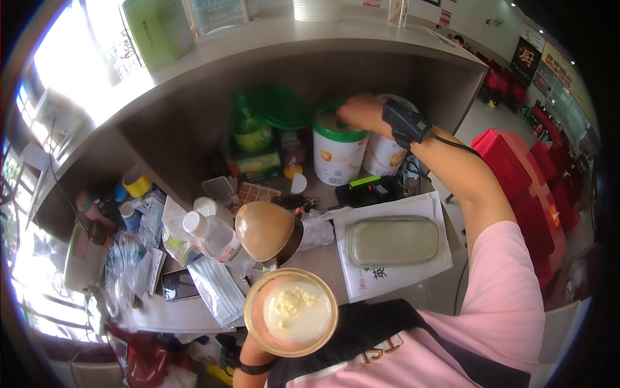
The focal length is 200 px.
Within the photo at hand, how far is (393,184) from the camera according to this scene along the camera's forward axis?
47.5 centimetres

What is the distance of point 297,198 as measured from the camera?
19.15 inches

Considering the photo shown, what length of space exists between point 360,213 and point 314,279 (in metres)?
0.301

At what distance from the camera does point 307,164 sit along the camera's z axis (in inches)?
20.24

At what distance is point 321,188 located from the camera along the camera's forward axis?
50.7cm

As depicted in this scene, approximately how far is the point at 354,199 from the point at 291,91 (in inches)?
11.75

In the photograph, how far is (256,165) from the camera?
463mm

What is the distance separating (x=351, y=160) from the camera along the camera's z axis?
1.387ft

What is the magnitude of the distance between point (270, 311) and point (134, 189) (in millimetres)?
473

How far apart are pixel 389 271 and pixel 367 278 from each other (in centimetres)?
5.5

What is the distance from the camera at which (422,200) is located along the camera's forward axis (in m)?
0.420

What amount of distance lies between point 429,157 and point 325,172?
0.867 ft

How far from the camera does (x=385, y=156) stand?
1.443 feet

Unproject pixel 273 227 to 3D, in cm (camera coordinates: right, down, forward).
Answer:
(-3.6, 3.4, 23.3)

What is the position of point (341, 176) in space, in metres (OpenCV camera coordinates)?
(0.089, -0.054, 0.463)

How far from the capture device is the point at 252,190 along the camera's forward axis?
0.507 metres

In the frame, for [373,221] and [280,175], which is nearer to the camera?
[373,221]

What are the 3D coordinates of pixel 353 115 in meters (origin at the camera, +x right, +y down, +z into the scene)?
(0.090, -0.151, 0.328)

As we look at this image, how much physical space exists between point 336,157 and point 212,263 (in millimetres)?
372
